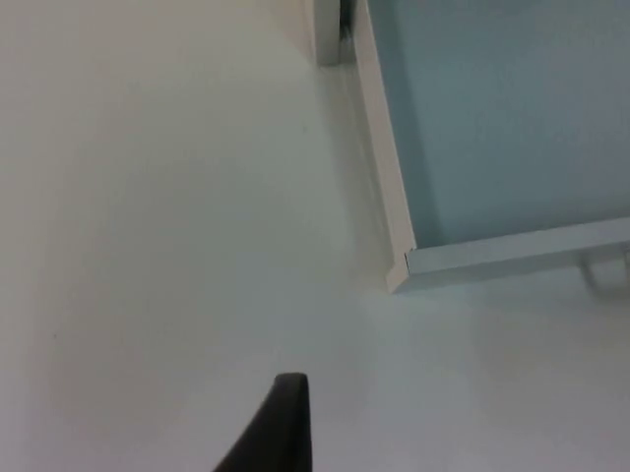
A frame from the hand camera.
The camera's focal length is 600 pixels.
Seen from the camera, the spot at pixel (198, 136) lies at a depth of three hundred eighty-four millimetres.
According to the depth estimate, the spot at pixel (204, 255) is three hundred fifty-eight millimetres from the camera.
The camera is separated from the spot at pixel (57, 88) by three hundred ninety-seven millimetres.
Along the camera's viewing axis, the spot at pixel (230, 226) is three hundred sixty-four millimetres out.
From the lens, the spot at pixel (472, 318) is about three hundred forty-two millimetres away.
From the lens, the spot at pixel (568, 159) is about three hundred seventy-three millimetres away.
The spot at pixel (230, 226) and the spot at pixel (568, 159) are two hundred ten millimetres apart.
